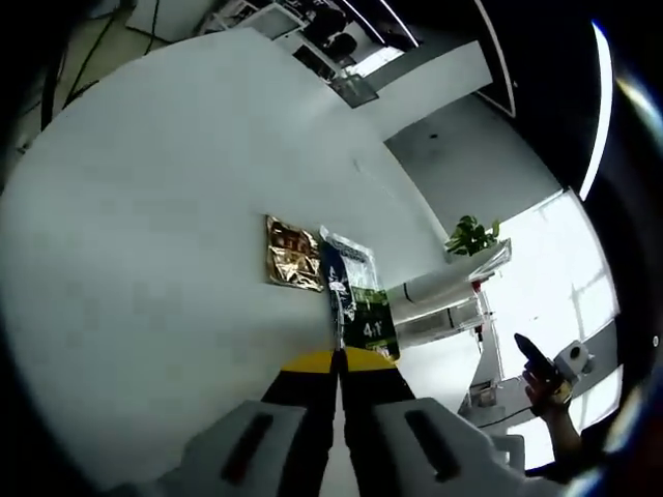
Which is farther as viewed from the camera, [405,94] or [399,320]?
[405,94]

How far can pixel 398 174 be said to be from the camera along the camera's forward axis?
909 millimetres

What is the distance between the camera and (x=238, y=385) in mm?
104

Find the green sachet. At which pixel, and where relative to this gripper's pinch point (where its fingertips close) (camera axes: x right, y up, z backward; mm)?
(361, 303), offset (31, -11, -111)

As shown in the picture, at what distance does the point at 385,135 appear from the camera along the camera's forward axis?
2724mm

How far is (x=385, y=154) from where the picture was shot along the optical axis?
88.3cm

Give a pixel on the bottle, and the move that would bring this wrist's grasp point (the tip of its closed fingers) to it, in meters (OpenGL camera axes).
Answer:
(435, 324), offset (0.125, -0.042, -0.111)

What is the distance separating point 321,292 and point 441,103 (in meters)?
3.22

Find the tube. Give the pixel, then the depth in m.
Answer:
(448, 287), 0.251 m

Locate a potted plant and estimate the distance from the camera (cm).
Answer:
(471,235), 96.4 cm

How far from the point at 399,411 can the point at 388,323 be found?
219 mm

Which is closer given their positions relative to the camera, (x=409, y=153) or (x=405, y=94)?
(x=405, y=94)

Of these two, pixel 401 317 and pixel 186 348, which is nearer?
pixel 186 348

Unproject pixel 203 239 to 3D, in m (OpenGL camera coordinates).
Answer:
(-0.090, 0.006, -0.129)

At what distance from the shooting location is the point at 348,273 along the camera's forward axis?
241 mm

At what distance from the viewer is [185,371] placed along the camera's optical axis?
0.08m

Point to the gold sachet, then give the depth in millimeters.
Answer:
(292, 253), 189 millimeters

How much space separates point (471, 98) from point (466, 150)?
4.476ft

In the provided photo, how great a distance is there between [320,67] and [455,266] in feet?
7.87

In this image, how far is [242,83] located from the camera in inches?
9.63

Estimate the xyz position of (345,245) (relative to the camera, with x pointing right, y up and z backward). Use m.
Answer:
(0.012, 0.003, -0.265)

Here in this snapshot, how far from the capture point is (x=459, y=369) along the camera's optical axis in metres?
0.51
